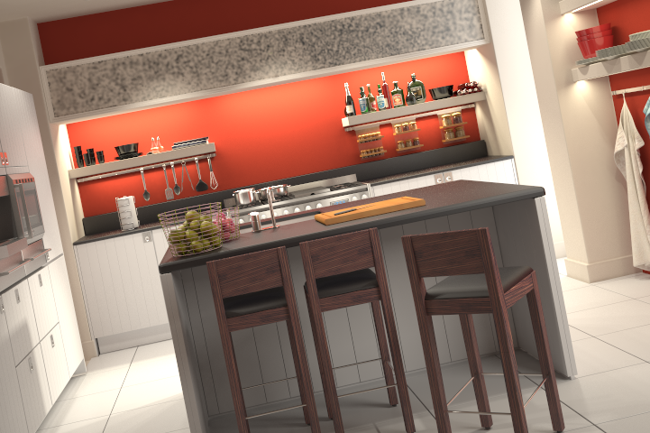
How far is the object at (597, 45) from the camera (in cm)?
601.3
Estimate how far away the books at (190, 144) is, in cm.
765.1
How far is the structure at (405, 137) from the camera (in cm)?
798.7
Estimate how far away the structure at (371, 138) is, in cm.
795.0
